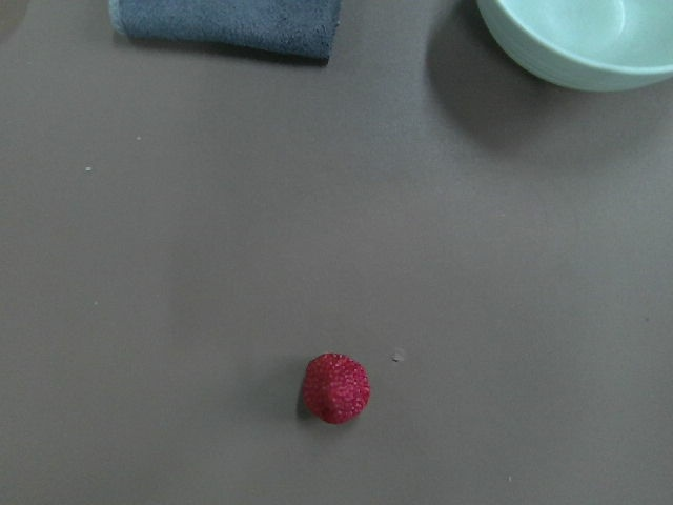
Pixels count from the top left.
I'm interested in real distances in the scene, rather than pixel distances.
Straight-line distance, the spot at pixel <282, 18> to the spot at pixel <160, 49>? roughly 7.3 cm
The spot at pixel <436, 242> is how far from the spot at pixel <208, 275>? roughly 12.1 cm
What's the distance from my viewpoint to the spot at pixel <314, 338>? roughly 24.8 cm
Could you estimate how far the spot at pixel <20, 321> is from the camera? roughly 25.3 cm
